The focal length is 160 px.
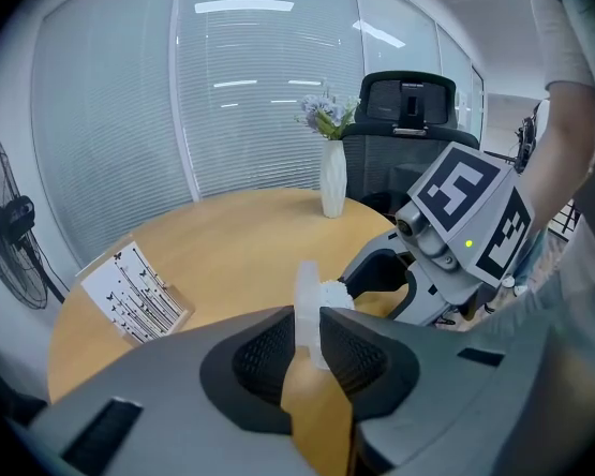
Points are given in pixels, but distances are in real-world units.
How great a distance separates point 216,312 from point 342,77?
1.219 meters

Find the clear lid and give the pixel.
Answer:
[307,302]

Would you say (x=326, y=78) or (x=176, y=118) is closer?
(x=176, y=118)

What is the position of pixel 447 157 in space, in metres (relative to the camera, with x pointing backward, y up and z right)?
(-0.082, 0.058, 0.111)

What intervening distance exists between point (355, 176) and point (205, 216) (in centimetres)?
59.8

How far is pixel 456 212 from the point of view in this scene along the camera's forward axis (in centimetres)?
7.1

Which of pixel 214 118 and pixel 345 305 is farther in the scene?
pixel 214 118

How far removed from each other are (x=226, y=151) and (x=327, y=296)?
2.770 ft

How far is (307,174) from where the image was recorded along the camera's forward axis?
0.917 metres

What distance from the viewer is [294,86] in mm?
646

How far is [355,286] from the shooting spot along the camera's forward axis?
0.186 meters

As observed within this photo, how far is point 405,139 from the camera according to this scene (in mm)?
374

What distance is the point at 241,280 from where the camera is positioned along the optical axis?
0.288m

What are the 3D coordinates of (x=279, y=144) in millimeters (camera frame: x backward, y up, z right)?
(-785, 503, -105)

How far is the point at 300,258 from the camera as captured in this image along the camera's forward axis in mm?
325

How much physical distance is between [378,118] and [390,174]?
0.200 metres

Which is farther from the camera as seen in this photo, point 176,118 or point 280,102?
point 280,102

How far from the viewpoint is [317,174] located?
938mm
